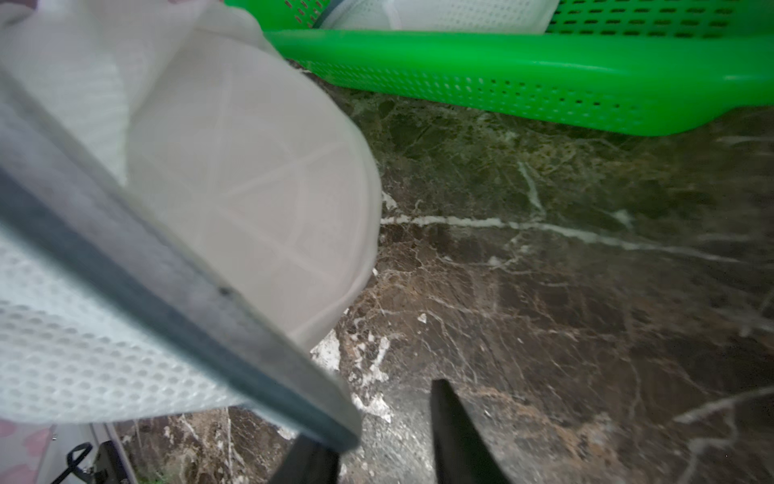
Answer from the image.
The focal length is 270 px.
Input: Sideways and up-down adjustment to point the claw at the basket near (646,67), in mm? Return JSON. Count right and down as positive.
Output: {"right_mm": 76, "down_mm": -95}
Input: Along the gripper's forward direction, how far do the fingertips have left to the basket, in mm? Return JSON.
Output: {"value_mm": 31}
